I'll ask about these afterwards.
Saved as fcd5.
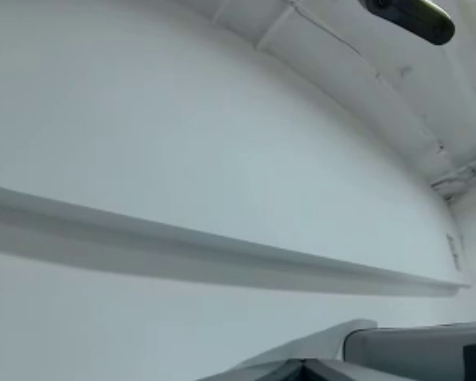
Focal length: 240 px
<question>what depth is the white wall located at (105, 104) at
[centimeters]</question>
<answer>98.5</answer>
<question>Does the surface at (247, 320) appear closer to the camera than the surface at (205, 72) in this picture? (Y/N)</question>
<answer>Y</answer>
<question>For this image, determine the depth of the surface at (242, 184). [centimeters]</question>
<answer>113.6</answer>
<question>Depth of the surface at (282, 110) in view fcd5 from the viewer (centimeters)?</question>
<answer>162.9</answer>
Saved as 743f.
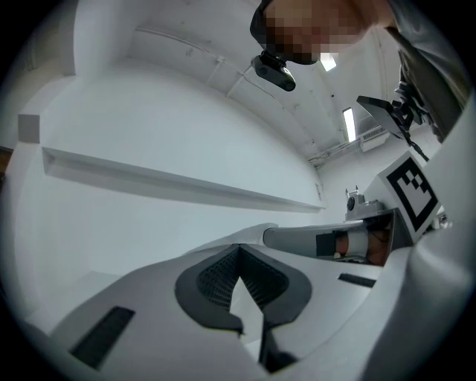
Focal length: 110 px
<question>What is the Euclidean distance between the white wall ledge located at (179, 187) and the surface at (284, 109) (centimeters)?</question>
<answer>213.6</answer>
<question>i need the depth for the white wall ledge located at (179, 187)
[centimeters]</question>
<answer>89.7</answer>
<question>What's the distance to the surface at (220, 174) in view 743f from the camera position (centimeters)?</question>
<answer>100.7</answer>
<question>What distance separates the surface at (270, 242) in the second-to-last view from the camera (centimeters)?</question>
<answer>104.3</answer>
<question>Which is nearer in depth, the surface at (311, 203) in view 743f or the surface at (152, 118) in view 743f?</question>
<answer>surface at (152, 118) in view 743f</answer>
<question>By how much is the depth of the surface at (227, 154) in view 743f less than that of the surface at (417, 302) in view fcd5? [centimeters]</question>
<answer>51.1</answer>
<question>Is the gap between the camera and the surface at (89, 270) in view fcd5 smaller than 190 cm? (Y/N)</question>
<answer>Y</answer>
